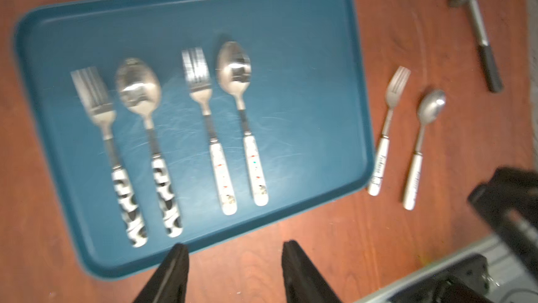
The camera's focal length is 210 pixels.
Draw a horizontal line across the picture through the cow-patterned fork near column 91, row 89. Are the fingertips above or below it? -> below
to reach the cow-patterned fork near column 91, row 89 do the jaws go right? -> no
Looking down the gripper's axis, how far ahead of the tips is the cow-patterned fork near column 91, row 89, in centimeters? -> 14.2 cm
